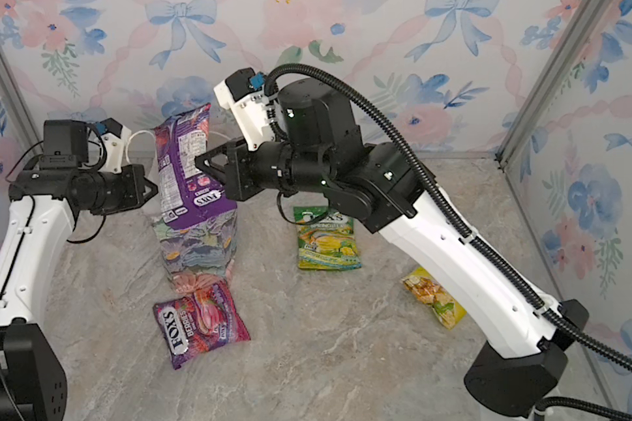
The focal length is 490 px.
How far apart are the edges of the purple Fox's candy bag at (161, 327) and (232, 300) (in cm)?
14.2
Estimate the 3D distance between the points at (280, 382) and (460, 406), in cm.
31.4
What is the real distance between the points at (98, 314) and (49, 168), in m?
0.40
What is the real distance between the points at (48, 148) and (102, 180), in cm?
9.3
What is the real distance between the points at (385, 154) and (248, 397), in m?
0.55
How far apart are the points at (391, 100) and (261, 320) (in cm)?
60.0
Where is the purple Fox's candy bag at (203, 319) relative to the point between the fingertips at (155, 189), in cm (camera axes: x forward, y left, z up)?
6.3, -7.8, -24.2
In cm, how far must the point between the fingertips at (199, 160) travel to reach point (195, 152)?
1.2
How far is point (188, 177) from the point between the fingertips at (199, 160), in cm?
3.3
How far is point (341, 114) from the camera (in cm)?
48.2
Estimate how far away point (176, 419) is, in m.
0.83
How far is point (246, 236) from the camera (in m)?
1.08
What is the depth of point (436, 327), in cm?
94.1
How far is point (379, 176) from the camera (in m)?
0.47
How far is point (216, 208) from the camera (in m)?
0.68
